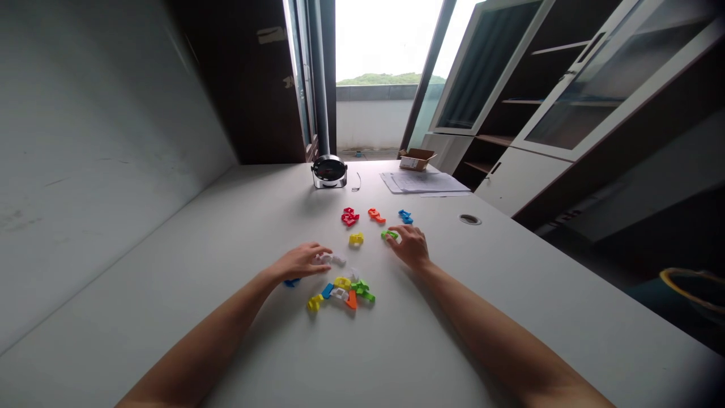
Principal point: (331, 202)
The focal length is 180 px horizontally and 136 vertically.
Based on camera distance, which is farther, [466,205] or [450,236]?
[466,205]

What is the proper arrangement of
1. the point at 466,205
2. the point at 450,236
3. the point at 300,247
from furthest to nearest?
the point at 466,205 → the point at 450,236 → the point at 300,247

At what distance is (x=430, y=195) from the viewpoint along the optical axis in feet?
2.415

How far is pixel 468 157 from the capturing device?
692.8 centimetres

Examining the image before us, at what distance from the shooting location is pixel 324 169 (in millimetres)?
729

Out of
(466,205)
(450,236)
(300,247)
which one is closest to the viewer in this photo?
(300,247)

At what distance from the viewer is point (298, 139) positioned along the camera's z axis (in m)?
1.038

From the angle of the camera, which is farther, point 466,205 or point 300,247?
point 466,205

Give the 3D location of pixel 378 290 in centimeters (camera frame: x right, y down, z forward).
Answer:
(10.5, 25.8, 39.1)

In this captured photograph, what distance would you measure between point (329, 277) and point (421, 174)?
798mm

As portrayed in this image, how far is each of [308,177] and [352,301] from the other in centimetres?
73.9

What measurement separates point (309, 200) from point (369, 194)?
255 mm

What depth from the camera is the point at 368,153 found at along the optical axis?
313.1cm

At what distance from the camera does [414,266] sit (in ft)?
1.306

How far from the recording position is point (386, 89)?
2331 mm

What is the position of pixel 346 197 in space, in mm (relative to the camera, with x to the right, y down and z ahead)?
(65, -28, 729)

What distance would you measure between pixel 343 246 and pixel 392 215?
0.238 m

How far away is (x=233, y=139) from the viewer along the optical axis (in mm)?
1051

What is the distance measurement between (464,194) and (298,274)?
778 mm

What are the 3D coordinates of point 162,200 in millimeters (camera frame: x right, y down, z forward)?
(-632, -11, 662)

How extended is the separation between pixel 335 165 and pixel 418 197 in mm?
385

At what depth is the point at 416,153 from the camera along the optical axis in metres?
0.942
